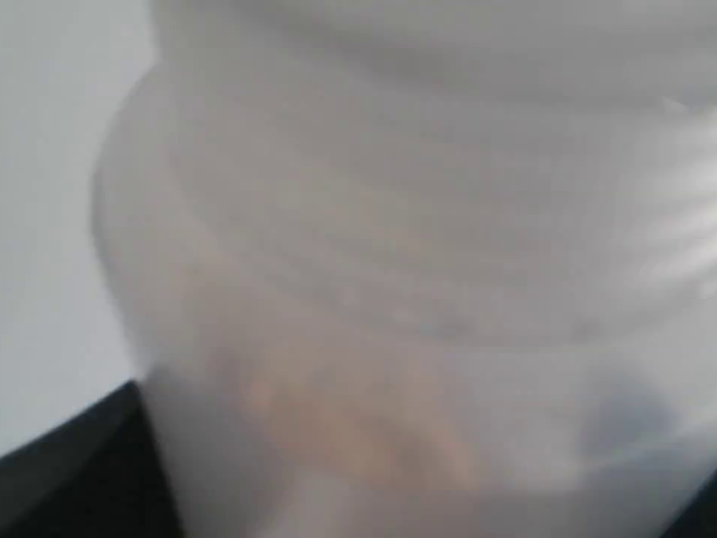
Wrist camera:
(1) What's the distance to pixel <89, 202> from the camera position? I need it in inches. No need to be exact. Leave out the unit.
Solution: 14
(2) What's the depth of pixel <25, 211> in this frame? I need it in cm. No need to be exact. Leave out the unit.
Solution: 32
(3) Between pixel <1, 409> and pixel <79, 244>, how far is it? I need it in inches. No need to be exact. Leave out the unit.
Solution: 3
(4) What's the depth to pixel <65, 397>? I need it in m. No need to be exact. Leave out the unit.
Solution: 0.32
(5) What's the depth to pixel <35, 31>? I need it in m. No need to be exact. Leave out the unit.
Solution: 0.34
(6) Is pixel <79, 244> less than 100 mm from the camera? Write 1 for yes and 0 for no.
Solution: 0
